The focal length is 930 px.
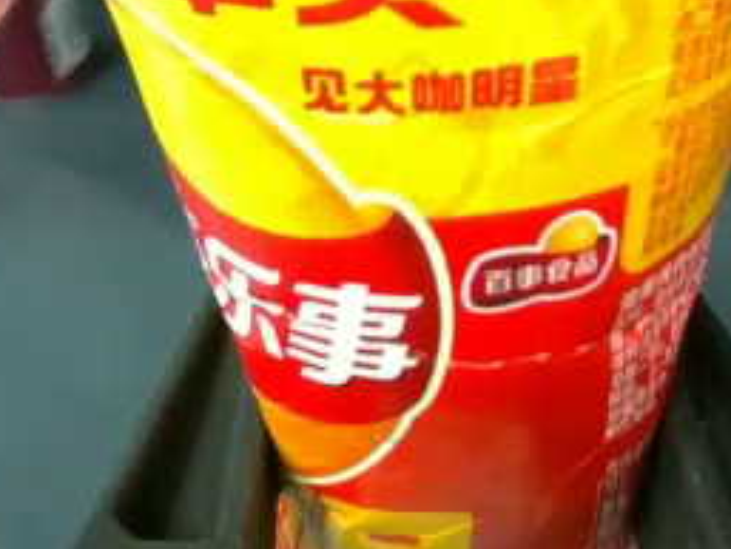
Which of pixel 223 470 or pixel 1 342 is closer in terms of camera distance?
pixel 223 470

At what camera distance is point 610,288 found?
0.246 ft

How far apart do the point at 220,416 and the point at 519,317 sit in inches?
1.49

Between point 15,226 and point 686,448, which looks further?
point 15,226

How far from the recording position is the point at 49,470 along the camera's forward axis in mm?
267

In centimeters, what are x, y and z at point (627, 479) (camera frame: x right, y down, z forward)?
(2.7, 2.1, 9.8)

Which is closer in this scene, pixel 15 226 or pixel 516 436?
pixel 516 436

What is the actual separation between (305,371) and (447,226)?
2.1 cm

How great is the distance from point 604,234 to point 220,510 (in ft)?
0.14

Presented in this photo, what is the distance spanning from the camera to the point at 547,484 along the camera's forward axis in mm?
91

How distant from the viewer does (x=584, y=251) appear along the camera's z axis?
71 millimetres

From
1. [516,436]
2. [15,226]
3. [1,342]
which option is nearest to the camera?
[516,436]

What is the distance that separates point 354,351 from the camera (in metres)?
0.08

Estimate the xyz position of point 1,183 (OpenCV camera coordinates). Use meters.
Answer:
(-0.144, -0.036, 0.376)

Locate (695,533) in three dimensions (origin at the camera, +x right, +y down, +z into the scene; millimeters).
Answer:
(31, 25, 88)

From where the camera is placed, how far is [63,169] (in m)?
0.38

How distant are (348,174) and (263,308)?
17 millimetres

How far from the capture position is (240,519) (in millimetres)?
85

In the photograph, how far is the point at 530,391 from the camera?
0.08 metres

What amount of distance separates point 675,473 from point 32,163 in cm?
34.3

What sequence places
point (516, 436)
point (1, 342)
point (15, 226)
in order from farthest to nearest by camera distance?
point (15, 226)
point (1, 342)
point (516, 436)

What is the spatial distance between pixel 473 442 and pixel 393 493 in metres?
0.01

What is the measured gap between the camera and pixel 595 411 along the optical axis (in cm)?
8.5
